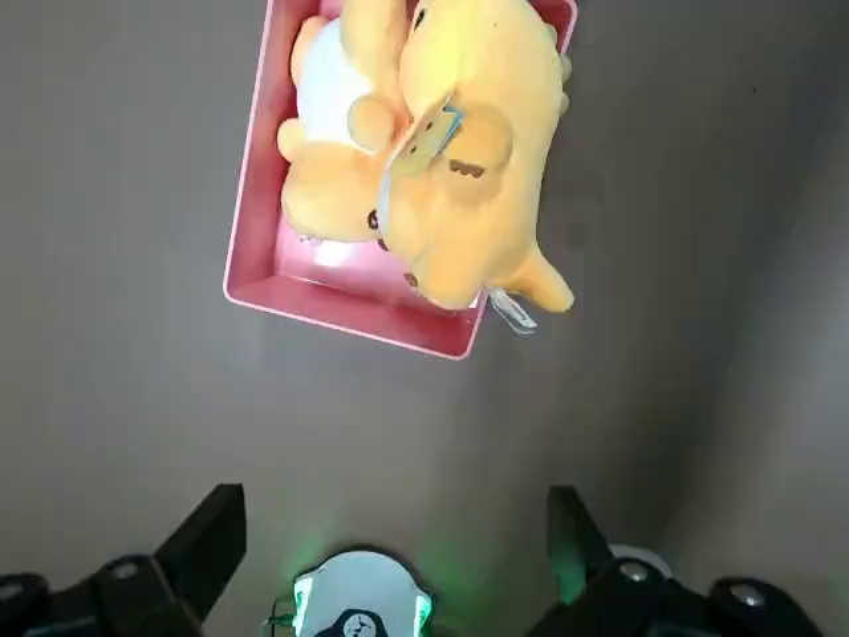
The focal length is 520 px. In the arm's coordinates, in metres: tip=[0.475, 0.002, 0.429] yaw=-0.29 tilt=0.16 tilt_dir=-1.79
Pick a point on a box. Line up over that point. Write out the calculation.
Box: at (349, 313)
Spot straight below the gripper: (421, 263)
Gap right in the picture ≈ -0.073 m
Gap up in the picture ≈ -0.043 m
Picture right, in the arm's axes = (cos(yaw), sin(yaw)) = (cos(-0.29), sin(-0.29)) = (0.958, -0.286)
Picture up, in the arm's axes = (-sin(yaw), cos(yaw)) = (0.286, 0.958)
Move = gap right × picture right + gap up × picture up = -0.073 × (0.958, -0.286) + (-0.043) × (0.286, 0.958) = (-0.082, -0.020) m
Goal = tip + move = (0.475, 0.002) + (-0.082, -0.020) = (0.393, -0.018) m
Distance to move = √((-0.082)² + (-0.020)²) = 0.084 m
Lined up before the move (within 0.02 m)? 0.084 ≥ 0.02, so no
